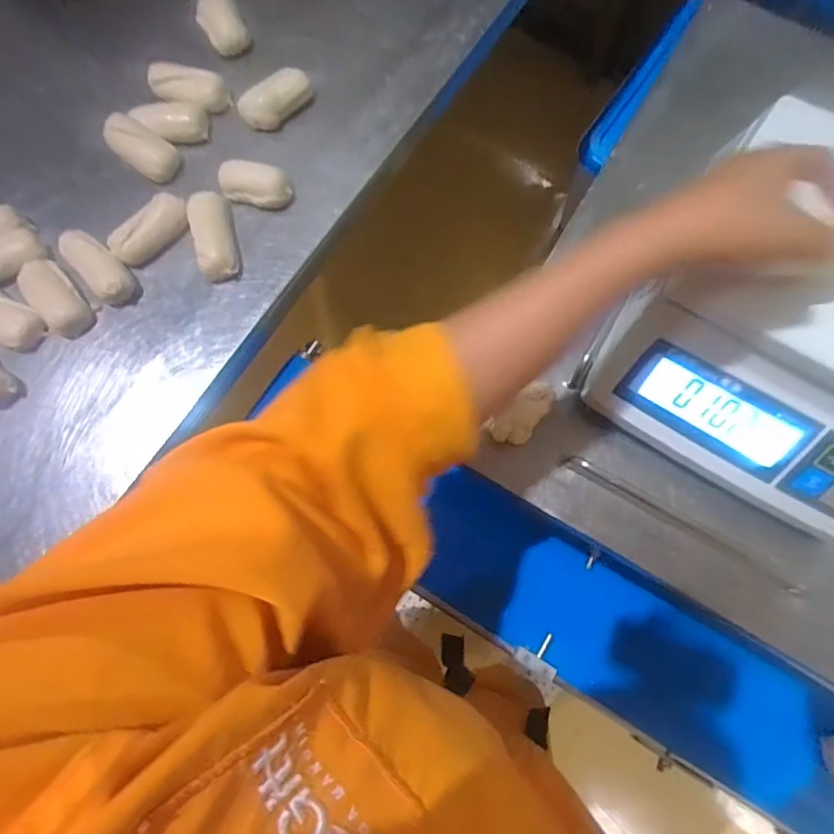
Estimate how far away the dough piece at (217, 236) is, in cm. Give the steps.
Endpoints: (204, 191), (223, 282)
True span ≈ 10.3 cm
Span in pixels = √((223 − 204)² + (282 − 191)²) = 93 px
Focal length ≈ 540 px
Depth = focal length × true span ÷ span in pixels = 540 × 10.3 ÷ 93 = 59.8 cm
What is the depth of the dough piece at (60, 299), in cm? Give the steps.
Endpoints: (25, 263), (83, 334)
True span ≈ 9.8 cm
Span in pixels = √((83 − 25)² + (334 − 263)²) = 92 px
Depth = focal length × true span ÷ span in pixels = 540 × 9.8 ÷ 92 = 57.5 cm
